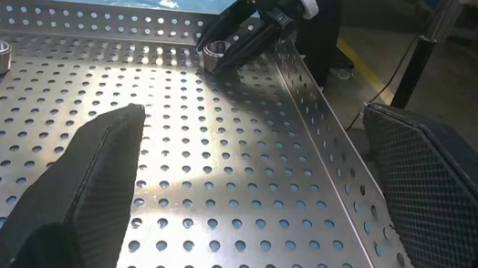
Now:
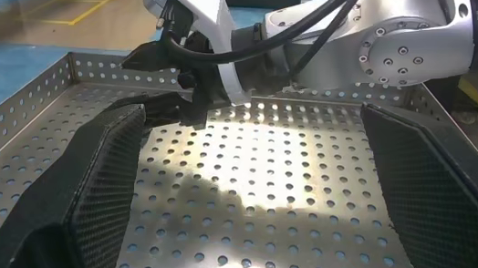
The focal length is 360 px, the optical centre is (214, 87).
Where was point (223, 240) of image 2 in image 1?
hidden
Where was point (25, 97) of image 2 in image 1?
out of view
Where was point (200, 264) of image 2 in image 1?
hidden
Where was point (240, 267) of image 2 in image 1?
hidden
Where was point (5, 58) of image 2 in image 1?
out of view
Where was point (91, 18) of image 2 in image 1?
out of view
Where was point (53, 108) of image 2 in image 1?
out of view
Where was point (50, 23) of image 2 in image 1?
out of view
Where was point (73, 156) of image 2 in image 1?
on the gripper
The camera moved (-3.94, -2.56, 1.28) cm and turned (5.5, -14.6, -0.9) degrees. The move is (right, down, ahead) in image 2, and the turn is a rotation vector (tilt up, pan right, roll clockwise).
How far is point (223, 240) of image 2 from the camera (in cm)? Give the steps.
Match in image 1: hidden, so can't triangulate
Depth by eye ~ 23.2 cm
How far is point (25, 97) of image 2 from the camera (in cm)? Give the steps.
Match in image 1: out of view, so can't triangulate
Depth by eye ~ 34.6 cm
